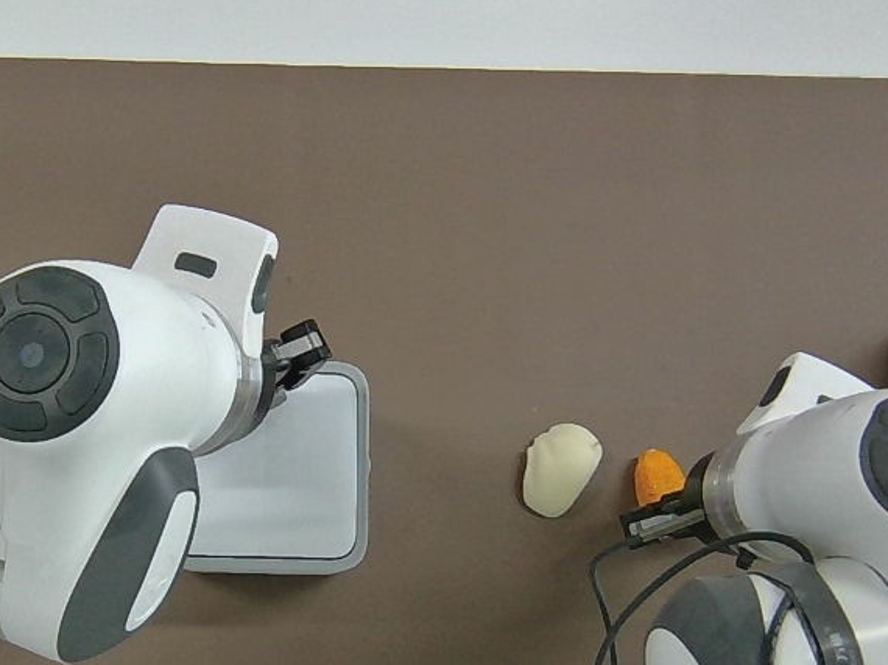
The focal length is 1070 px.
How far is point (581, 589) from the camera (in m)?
0.874
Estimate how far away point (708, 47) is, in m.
0.938
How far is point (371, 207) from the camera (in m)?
0.919
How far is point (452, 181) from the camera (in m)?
0.920
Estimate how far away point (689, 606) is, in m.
0.565
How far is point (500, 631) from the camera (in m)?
0.862
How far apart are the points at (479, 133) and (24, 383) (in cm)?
63.2
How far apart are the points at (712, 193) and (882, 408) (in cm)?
45.3
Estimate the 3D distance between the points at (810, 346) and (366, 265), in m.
0.378
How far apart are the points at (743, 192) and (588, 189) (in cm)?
13.4
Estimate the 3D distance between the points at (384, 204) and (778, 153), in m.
0.345
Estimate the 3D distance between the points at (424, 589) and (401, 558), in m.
0.032
